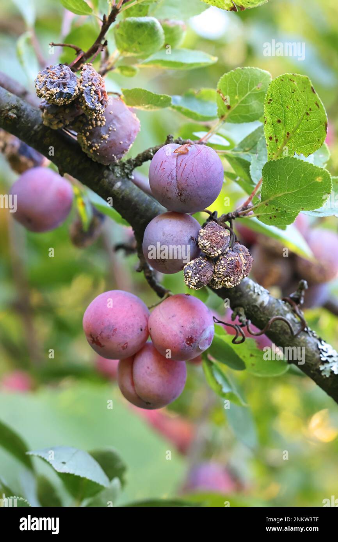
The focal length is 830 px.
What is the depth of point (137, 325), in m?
0.448
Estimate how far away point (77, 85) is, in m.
0.420
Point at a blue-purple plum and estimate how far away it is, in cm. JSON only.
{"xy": [186, 176], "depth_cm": 41.2}
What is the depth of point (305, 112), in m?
0.410
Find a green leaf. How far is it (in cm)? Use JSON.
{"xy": [293, 117], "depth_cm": 41.3}
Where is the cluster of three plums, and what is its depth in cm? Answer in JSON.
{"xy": [154, 357], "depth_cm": 45.5}
